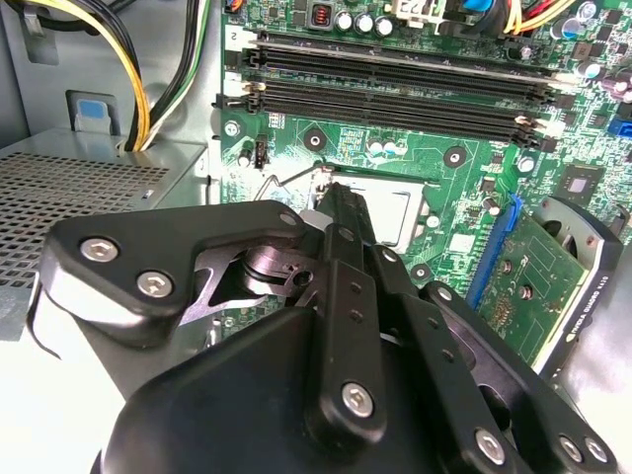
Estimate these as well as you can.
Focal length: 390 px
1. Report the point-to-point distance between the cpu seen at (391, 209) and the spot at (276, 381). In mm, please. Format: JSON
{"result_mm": 165}
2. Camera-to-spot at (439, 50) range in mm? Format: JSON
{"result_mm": 184}
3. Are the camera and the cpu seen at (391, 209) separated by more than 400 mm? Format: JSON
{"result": false}
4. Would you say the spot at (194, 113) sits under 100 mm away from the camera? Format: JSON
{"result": false}
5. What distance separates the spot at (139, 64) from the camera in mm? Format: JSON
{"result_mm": 198}
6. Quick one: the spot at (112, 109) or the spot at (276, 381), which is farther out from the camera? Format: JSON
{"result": "spot at (112, 109)"}
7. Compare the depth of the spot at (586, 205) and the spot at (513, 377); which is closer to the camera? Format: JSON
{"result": "spot at (513, 377)"}
